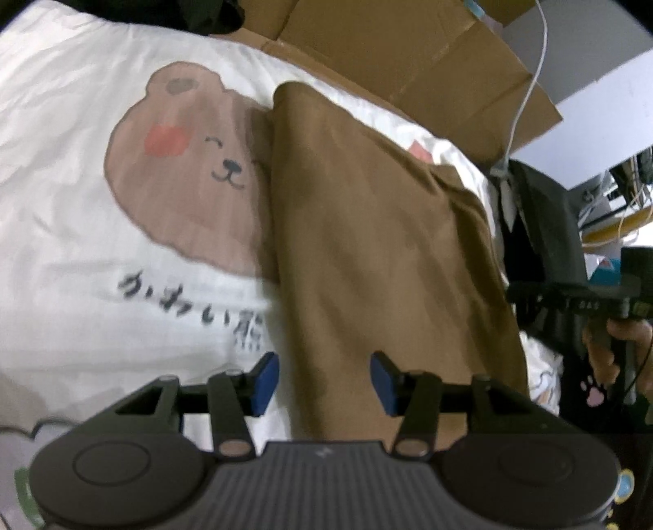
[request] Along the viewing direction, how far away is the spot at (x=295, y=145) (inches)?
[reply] 8
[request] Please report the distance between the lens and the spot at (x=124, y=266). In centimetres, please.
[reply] 15
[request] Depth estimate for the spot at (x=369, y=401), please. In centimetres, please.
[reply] 18
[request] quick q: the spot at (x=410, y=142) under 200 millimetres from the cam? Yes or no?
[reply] No.
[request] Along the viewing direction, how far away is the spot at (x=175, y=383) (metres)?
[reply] 0.09
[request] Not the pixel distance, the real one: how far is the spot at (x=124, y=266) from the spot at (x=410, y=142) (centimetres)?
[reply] 36
